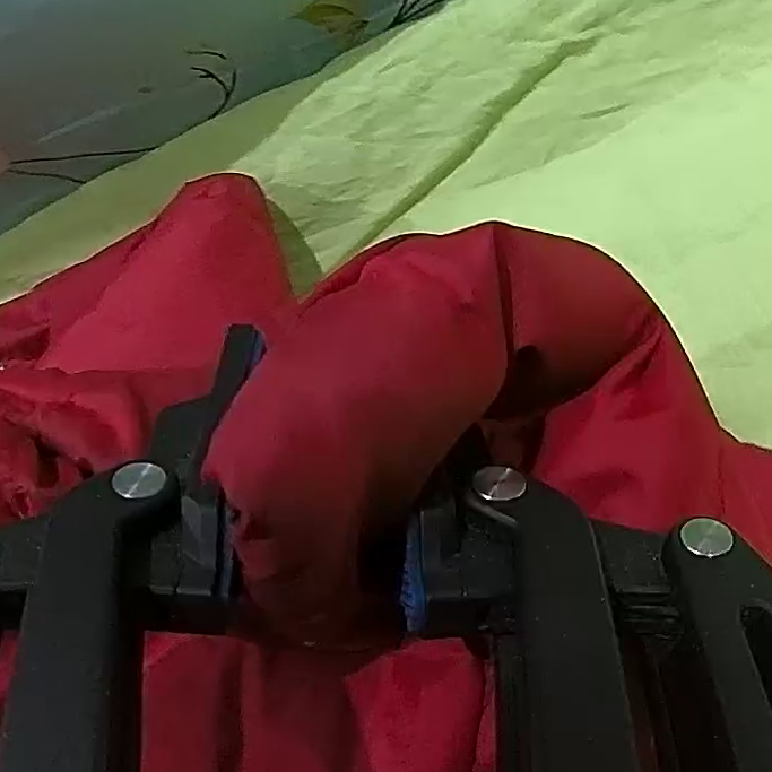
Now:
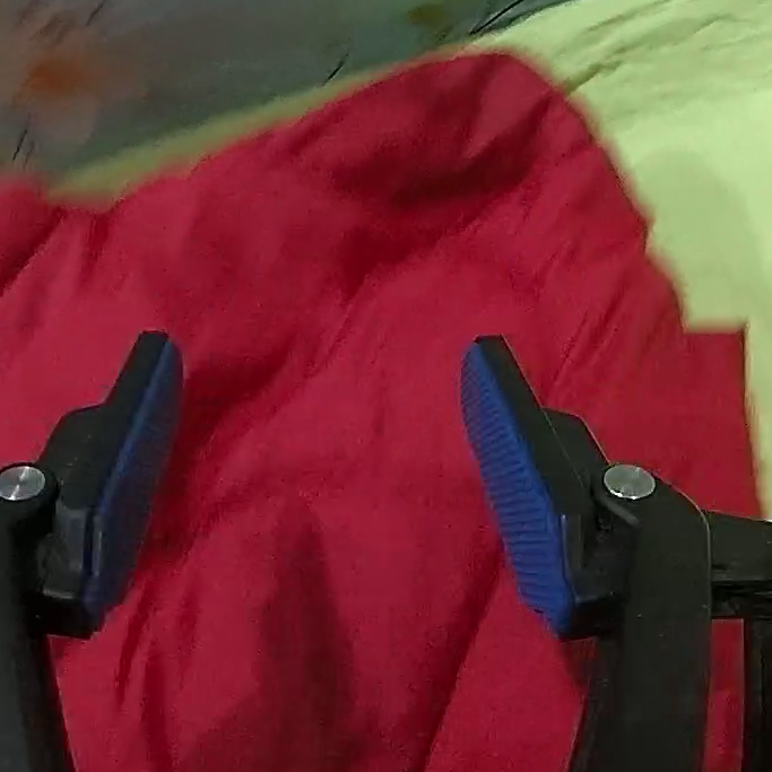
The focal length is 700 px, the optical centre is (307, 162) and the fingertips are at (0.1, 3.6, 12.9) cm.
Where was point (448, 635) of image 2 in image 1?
out of view
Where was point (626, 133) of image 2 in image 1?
[621, 134]
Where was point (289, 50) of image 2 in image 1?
[160, 84]
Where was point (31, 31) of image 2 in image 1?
out of view
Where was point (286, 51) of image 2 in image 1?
[156, 86]
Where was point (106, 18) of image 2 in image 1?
out of view
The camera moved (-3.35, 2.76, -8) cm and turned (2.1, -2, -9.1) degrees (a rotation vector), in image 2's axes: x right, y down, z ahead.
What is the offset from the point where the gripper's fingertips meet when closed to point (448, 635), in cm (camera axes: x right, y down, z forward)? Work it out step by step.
Match in image 1: out of view, so can't triangulate
Depth ≈ 14.0 cm
Right of the camera ≈ 3.5 cm
Down from the camera ≈ 11.6 cm
Offset = (right, down, depth) - fingertips = (3.5, 11.6, 14.0) - (0.1, 3.6, 12.9) = (3.4, 8.0, 1.1) cm
Between the fingers? no
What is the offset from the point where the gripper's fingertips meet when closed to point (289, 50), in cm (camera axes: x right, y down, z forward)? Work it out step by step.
Match in image 1: (160, 84)
Lens distortion: small
Corrected for the turn = (160, 84) rotated by (-2.1, 2, 9.1) degrees = (198, 90)
Disparity in x = 198 - 289 = -91 px
Pixels from centre = 198 - 307 = -109 px
Depth = (focal length · move right - pixels from centre · move ahead) / disparity = (700 · (-3.35) - (-109) · (-8)) / (-91) = (-2345 - 872) / (-91) = -3217 / (-91) = 35.4 cm
Right of the camera = (x - centre x) · depth / focal length = (289 - 307) · 35.4 / 700 = -0.9 cm
Down from the camera = (y - centre y) · depth / focal length = (50 - 162) · 35.4 / 700 = -5.7 cm
Offset = (right, down, depth) - fingertips = (-0.9, -5.7, 35.4) - (0.1, 3.6, 12.9) = (-1.0, -9.3, 22.5) cm
Between the fingers? no
